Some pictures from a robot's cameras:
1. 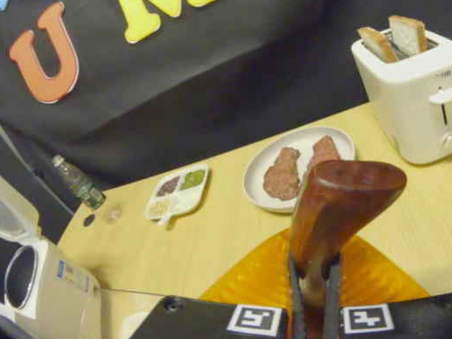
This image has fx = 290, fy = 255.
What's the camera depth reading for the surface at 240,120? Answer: Around 74.6 cm.
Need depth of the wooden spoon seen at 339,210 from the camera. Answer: Around 7.4 cm.
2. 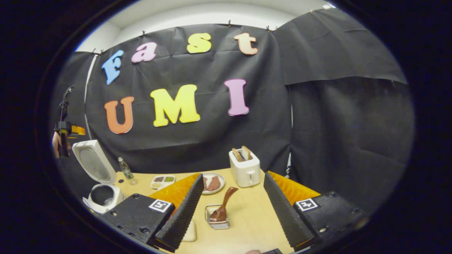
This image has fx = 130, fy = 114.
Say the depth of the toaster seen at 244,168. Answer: Around 52.8 cm.
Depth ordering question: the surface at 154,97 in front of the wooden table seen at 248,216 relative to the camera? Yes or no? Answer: No.
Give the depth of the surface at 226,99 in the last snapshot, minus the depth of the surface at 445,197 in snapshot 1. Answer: 63.8 cm.
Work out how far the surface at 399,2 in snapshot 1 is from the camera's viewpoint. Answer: Around 46.5 cm.
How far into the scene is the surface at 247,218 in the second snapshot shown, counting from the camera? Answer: Around 34.0 cm.
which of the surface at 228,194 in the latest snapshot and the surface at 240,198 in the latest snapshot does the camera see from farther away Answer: The surface at 240,198 in the latest snapshot.
